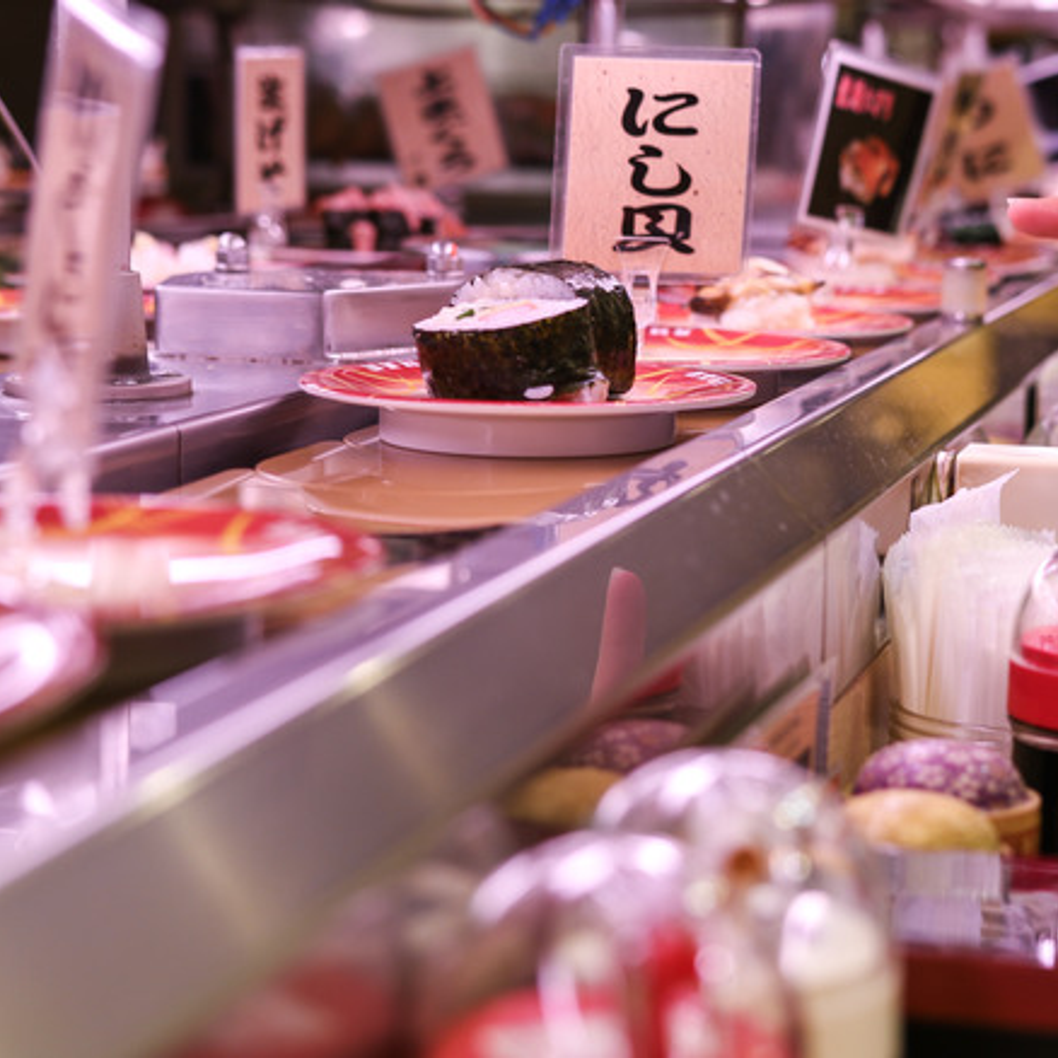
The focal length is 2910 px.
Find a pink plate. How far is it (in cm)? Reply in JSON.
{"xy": [527, 419], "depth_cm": 100.2}
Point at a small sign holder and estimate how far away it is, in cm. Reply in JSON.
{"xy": [655, 155], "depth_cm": 123.6}
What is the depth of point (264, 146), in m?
1.667
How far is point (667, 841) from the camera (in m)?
0.614
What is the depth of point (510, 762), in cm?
68.4
